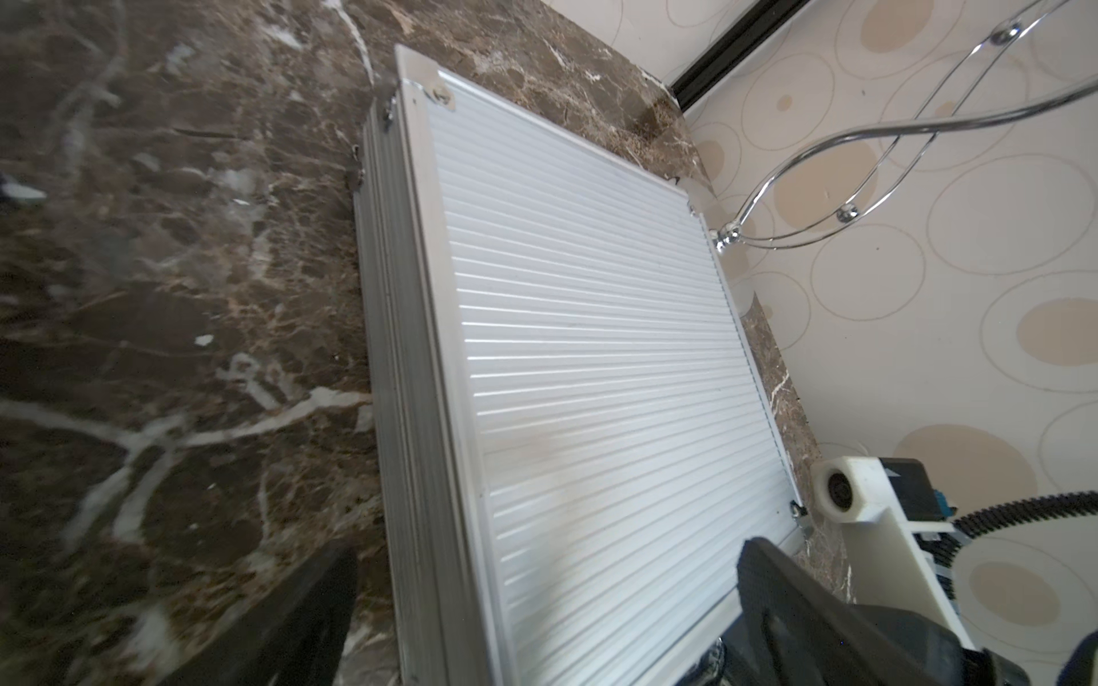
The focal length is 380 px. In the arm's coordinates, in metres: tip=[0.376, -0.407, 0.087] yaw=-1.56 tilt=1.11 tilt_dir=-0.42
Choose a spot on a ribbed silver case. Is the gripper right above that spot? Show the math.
Ribbed silver case: at (585, 463)
Going straight down, the gripper lands at: (523, 559)
Offset right in the image ≈ 0.023 m
Offset up in the image ≈ 0.026 m
Image right, in the arm's axes = (cos(yaw), sin(yaw)) = (cos(-1.56), sin(-1.56)) = (0.011, -1.000)
Image up, in the arm's axes = (-sin(yaw), cos(yaw)) = (1.000, 0.011)
Move = offset right × image right + offset up × image up = 0.023 × (0.011, -1.000) + 0.026 × (1.000, 0.011) = (0.026, -0.023) m
Goal = tip + move = (0.376, -0.407) + (0.026, -0.023) = (0.402, -0.430) m
Distance to move = √(0.026² + (-0.023)²) = 0.035 m
Lined up (within 0.02 m)? 0.035 ≥ 0.02, so no
